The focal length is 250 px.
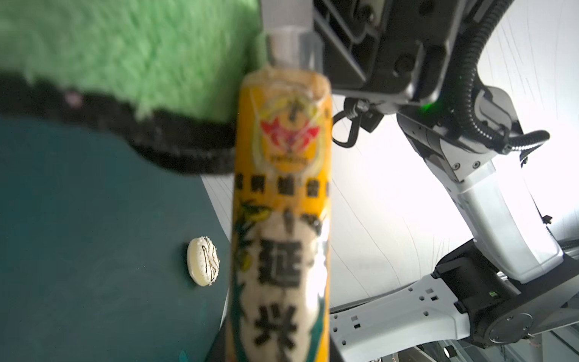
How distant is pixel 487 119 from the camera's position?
0.700ft

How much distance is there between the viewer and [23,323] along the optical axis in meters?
0.147

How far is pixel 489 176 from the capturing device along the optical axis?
25.2 centimetres

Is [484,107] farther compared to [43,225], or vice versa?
[484,107]

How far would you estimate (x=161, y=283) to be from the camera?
0.296m

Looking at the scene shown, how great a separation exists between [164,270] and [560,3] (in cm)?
90.9

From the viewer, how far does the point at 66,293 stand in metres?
0.179

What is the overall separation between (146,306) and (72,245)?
10.2cm

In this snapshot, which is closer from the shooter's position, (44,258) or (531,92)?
(44,258)

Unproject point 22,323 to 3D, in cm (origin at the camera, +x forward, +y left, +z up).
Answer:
(14.7, 16.7, -8.3)

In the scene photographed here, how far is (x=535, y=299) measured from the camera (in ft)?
0.984

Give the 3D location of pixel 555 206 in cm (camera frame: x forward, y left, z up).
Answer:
(72.2, -69.5, -6.4)

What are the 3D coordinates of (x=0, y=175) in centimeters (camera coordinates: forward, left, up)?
(15.7, 19.5, 0.4)

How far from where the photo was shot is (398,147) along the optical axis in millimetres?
626

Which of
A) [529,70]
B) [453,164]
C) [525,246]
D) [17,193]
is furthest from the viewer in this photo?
[529,70]

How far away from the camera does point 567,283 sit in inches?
11.36

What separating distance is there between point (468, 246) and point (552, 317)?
11.3cm

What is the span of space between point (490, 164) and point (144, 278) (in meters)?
0.363

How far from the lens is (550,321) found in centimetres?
32.5

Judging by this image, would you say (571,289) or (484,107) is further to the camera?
(571,289)

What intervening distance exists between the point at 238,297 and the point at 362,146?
1.959 ft

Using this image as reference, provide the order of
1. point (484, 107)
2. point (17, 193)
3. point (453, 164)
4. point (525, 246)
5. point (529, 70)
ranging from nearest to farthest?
1. point (17, 193)
2. point (484, 107)
3. point (453, 164)
4. point (525, 246)
5. point (529, 70)

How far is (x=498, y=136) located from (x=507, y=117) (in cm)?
2.2
